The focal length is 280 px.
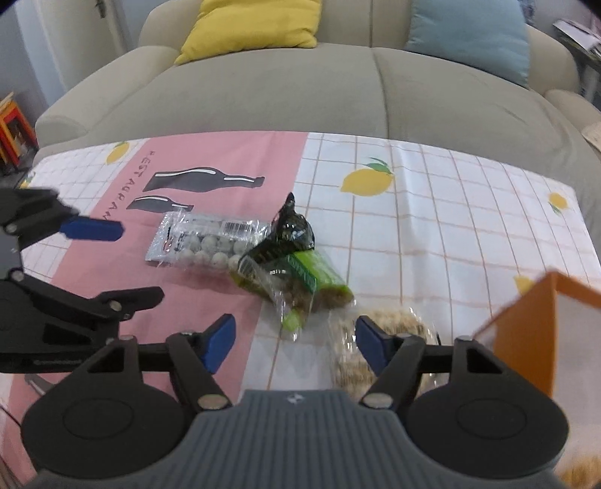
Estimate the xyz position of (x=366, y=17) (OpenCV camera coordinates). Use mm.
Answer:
(241, -819, 692)

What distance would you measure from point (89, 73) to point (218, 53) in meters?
2.08

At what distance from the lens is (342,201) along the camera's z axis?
30.3cm

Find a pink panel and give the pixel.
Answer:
[240,169]

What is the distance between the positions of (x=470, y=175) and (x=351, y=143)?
0.579 feet

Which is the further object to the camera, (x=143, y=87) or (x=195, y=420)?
(x=143, y=87)

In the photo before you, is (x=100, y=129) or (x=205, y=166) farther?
(x=100, y=129)

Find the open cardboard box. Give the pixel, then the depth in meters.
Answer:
(526, 338), 0.118 meters

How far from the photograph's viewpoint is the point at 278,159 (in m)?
0.35

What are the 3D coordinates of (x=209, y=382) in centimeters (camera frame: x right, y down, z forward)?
(-2.2, 3.3, 6.4)

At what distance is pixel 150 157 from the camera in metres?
0.39

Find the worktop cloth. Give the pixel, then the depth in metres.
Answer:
[432, 225], 0.275 metres

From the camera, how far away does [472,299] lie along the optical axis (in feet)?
0.74

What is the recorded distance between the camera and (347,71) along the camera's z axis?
1.762ft

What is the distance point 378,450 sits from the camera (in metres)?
0.04

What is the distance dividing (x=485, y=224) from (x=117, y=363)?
1.156ft

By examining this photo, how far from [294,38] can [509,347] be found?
2.715ft

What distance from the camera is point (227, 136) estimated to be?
1.318 feet

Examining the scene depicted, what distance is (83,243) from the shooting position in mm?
295

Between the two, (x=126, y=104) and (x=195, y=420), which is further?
(x=126, y=104)

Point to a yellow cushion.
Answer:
[255, 22]

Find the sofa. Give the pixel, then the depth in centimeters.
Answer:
[338, 86], 48.9 centimeters
